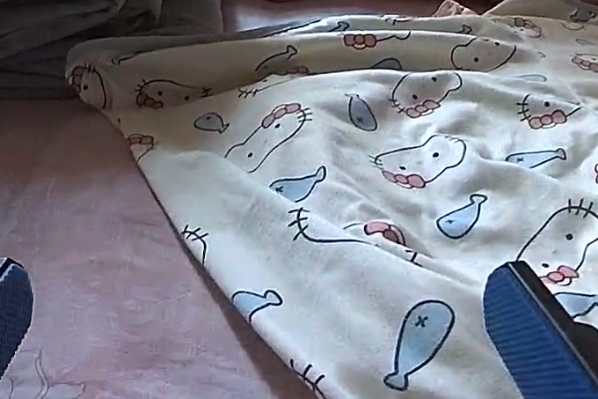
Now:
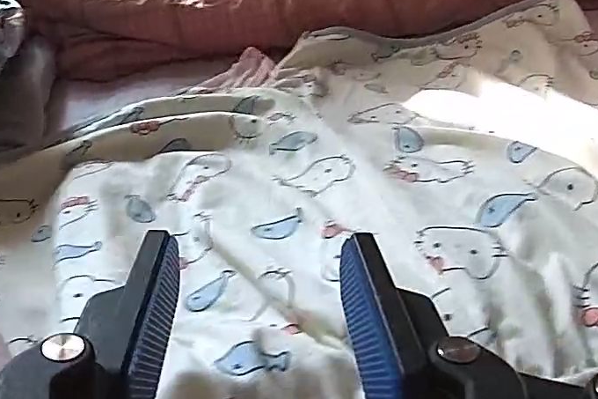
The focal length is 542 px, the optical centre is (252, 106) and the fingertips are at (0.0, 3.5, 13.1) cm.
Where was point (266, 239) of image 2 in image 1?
[521, 166]
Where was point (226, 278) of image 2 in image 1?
[479, 203]
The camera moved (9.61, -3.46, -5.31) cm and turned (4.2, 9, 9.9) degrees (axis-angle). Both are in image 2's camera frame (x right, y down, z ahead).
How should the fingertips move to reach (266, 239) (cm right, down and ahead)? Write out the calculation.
Same point in image 1: (521, 166)
Lens distortion: too large to triangulate
Depth: about 28.8 cm
Right of the camera = (x - centre x) * depth / focal length = (266 - 252) * 28.8 / 542 = 0.7 cm
Down from the camera = (y - centre y) * depth / focal length = (239 - 106) * 28.8 / 542 = 7.1 cm
Offset = (right, down, depth) - fingertips = (0.7, 7.1, 28.8) - (0.0, 3.5, 13.1) = (0.7, 3.6, 15.7) cm
Is that point where the fingertips would close? no
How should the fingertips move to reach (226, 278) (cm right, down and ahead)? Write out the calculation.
Same point in image 1: (479, 203)
Lens distortion: too large to triangulate
Depth: about 26.5 cm
Right of the camera: about -1.3 cm
Down from the camera: about 8.7 cm
Offset = (right, down, depth) - fingertips = (-1.3, 8.7, 26.5) - (0.0, 3.5, 13.1) = (-1.3, 5.2, 13.4) cm
Is that point where the fingertips would close? no
